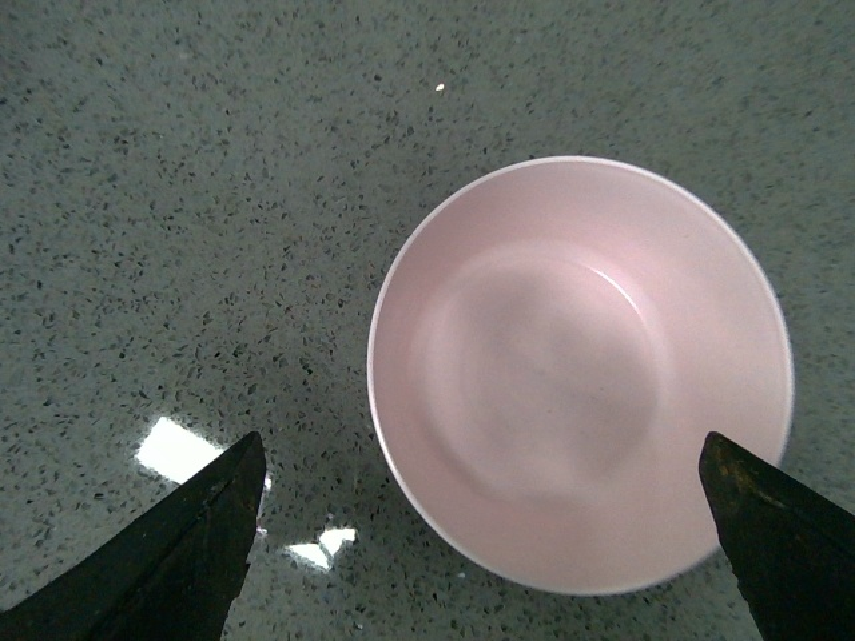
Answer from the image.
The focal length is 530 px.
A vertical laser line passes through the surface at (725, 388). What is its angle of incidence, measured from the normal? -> 74°.
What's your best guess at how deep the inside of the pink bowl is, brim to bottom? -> 5cm.
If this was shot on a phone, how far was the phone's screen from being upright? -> 78°.
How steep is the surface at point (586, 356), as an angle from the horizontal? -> 2°.
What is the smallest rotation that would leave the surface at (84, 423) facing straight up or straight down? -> 0°.
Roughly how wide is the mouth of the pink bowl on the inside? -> 11cm.
